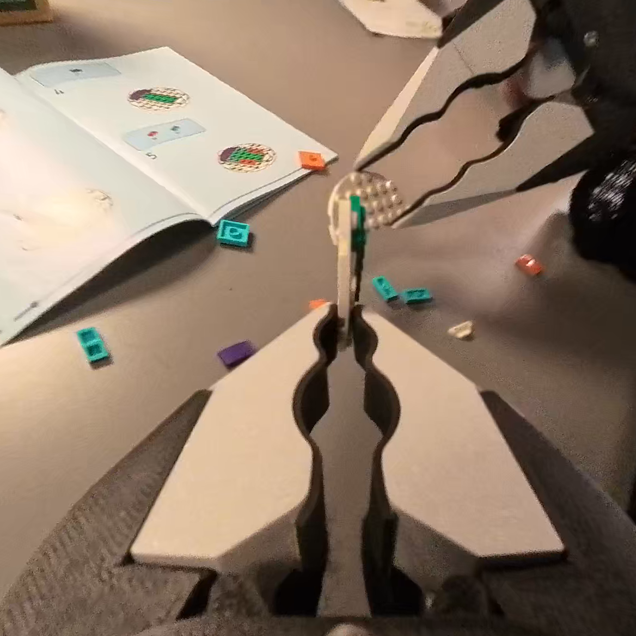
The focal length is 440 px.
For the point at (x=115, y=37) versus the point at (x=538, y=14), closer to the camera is the point at (x=538, y=14).
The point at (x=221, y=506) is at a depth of 7.0 cm.
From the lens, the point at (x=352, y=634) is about 4.9 cm away.
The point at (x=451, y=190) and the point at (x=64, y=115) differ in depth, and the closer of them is the point at (x=451, y=190).
